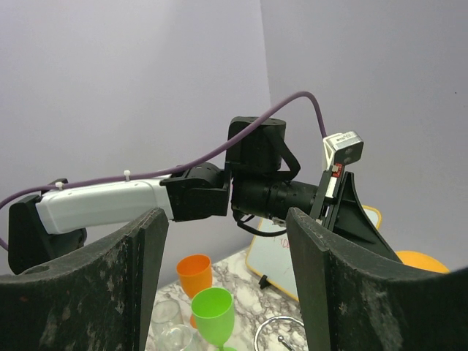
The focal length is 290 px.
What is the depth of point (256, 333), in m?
0.669
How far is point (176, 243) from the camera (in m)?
0.914
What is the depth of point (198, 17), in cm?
80.7
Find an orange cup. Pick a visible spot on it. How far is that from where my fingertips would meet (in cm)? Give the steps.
Where the fingertips would meet: at (224, 215), depth: about 14.9 cm
Orange cup: at (194, 268), depth: about 71.4 cm
Forward = object depth - fingertip depth = 71.4 - 14.9 = 56.5 cm
Right of the fingertips: about -9.9 cm
Down from the fingertips: about 20.8 cm
Straight-line distance = sqrt(forward^2 + right^2 + down^2) = sqrt(56.5^2 + (-9.9)^2 + 20.8^2) = 61.0 cm
